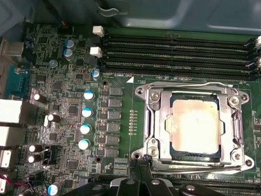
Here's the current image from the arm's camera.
Q: How wide is the cpu at (193, 125) from the gripper's point of view? Use inches.
A: roughly 1.8 inches
Q: Guess how far the cpu at (193, 125) is from the lens. Use inches.
A: roughly 6.7 inches
